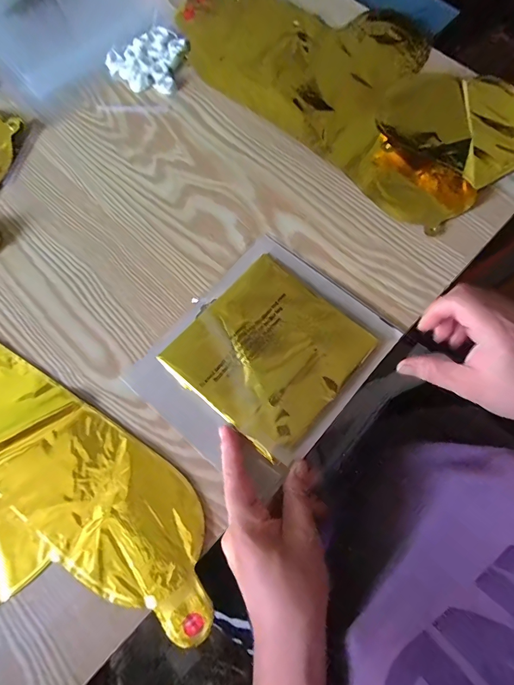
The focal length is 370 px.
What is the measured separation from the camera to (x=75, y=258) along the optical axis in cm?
37.6

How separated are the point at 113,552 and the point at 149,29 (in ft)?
1.84

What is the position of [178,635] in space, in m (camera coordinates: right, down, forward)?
(-0.057, 0.213, 0.272)

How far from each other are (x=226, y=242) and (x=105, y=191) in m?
0.14

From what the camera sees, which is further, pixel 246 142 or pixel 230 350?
pixel 246 142

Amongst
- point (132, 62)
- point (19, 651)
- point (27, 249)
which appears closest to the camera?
point (19, 651)

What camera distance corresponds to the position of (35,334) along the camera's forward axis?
1.162 ft

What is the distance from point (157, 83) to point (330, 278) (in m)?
0.30

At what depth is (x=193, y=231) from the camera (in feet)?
1.24

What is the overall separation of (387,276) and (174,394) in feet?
0.74

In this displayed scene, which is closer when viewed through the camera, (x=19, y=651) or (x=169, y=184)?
(x=19, y=651)

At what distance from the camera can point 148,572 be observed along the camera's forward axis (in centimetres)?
28.9

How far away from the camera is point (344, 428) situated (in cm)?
34.8

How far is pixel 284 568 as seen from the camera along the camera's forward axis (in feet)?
0.80

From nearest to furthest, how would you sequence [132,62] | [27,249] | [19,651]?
[19,651], [27,249], [132,62]

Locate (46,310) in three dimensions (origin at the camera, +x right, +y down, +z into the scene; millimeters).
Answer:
(-203, -31, 362)

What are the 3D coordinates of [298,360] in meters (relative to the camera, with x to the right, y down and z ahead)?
(0.036, 0.016, 0.321)

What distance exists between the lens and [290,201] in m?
0.38

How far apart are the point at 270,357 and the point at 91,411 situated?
0.538ft

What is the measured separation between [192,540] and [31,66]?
0.55 meters

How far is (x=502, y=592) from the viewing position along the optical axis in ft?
0.58

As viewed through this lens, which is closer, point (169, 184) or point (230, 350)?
point (230, 350)

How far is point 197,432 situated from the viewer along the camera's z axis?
1.008 feet
